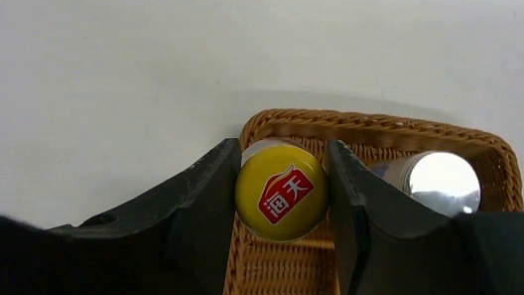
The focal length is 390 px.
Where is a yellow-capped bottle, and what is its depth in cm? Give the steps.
Location: (283, 185)
Opposite edges: (272, 239), (293, 144)
Apparent size = √((293 - 272)² + (239 - 144)²) = 97 px
True size ≈ 3.2 cm
Depth = focal length × true size / apparent size = 390 × 3.2 / 97 = 12.9 cm
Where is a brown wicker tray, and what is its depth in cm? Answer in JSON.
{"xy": [280, 288], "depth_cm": 39.3}
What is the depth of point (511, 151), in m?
0.41
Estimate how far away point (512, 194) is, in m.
0.40
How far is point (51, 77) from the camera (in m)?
0.42
